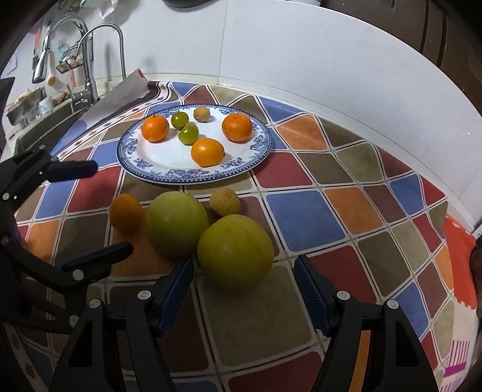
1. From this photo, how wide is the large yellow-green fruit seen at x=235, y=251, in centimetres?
Roughly 4.5 cm.
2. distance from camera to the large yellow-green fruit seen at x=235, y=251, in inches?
The large yellow-green fruit seen at x=235, y=251 sits about 4.0 in away.
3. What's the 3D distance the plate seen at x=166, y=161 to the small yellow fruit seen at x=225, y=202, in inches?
Roughly 4.2 in.
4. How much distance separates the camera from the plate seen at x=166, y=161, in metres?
Close to 0.205 m.
